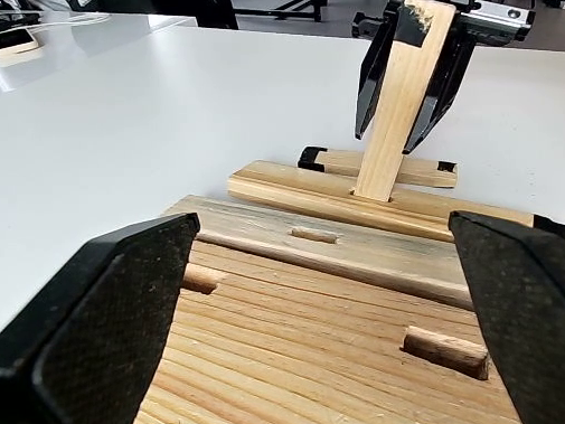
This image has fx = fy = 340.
The short pale wooden crossbar — how long is it? Answer in a sentence.
Lengthwise, the short pale wooden crossbar comes in at around 11.8 centimeters.
The short pale wooden crossbar width? Answer in a sentence.
The short pale wooden crossbar has a width of 2.4 centimeters.
distance camera the short pale wooden crossbar
Answer in a sentence.
Relative to the camera, the short pale wooden crossbar sits at a depth of 20.2 centimeters.
